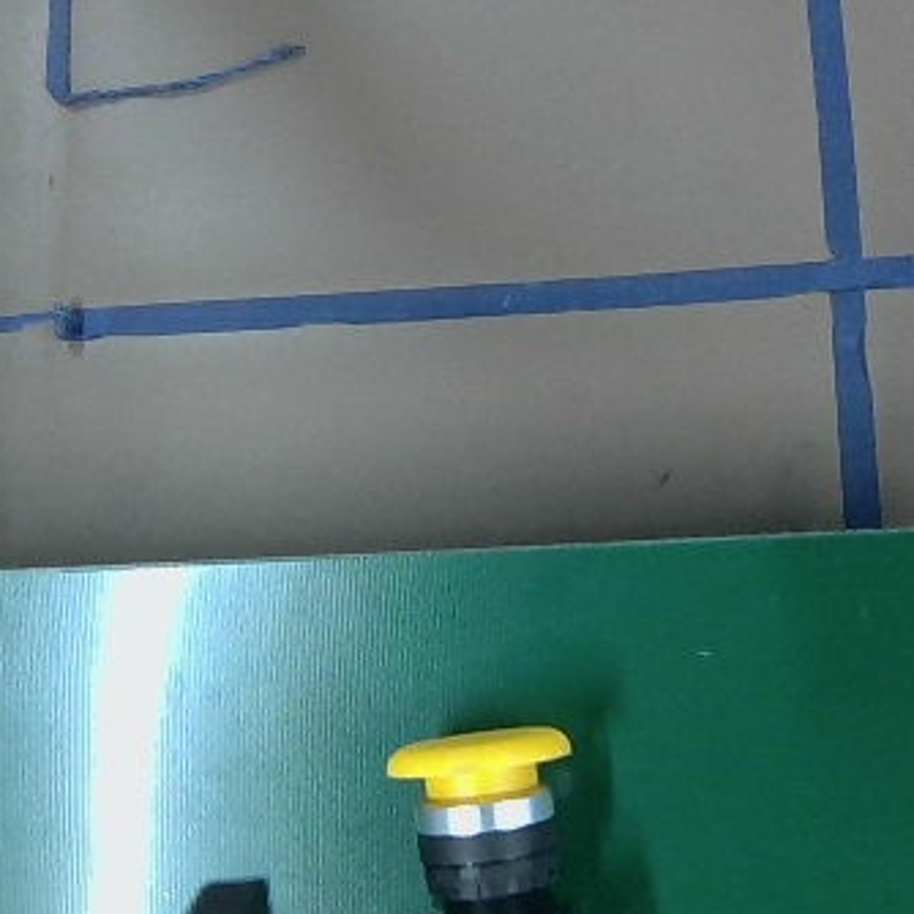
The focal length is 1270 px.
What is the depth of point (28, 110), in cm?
40.8
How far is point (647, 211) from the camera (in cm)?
38.1
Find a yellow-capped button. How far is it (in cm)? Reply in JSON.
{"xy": [492, 762], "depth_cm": 26.7}
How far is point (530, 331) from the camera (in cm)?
37.8
